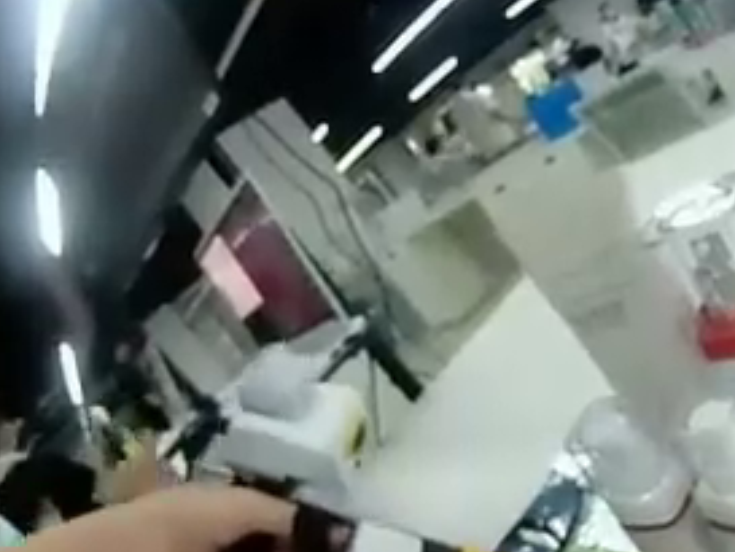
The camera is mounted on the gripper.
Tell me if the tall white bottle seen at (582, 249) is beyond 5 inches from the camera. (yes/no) Yes.
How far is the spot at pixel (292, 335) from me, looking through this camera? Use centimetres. Roughly 86.8 centimetres from the viewpoint.
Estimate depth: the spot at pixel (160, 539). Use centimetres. About 26.0 centimetres from the camera.
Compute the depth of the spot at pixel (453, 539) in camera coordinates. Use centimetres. Somewhere near 40.1 centimetres.
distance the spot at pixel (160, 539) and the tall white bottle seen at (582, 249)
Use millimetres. 244 millimetres or so.
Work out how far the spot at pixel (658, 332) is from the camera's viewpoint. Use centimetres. Close to 18.5 centimetres.
